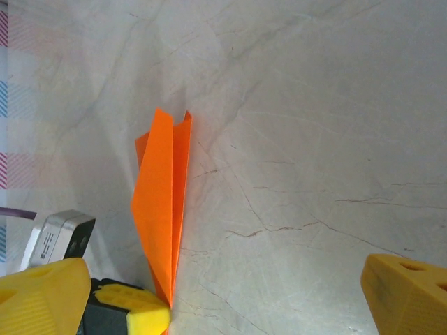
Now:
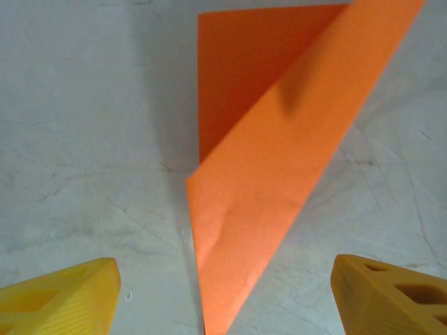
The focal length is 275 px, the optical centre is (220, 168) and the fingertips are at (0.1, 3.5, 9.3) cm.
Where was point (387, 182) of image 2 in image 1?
[226, 179]
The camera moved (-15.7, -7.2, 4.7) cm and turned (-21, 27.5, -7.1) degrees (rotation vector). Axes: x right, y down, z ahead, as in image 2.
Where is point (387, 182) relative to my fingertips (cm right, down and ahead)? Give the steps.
Same point in image 1: (226, 179)
Lens distortion: small
Without the rotation = (226, 179) rotated by (21, -27.5, 7.1) degrees = (84, 59)
Parallax in x = 84 - 387 = -303 px
Pixels from centre = 84 - 220 = -136 px
Depth = (focal length · move right - pixels from centre · move ahead) / parallax = (275 · (-15.7) - (-136) · 4.7) / (-303) = (-4317.5 - (-639.2)) / (-303) = -3678.3 / (-303) = 12.1 cm
Right of the camera = (x - centre x) · depth / focal length = (387 - 220) · 12.1 / 275 = 7.3 cm
Down from the camera = (y - centre y) · depth / focal length = (182 - 168) · 12.1 / 275 = 0.6 cm
Offset = (right, down, depth) - fingertips = (7.3, 0.6, 12.1) - (0.1, 3.5, 9.3) = (7.2, -2.9, 2.8) cm
Would the fingertips close on that exact spot? no
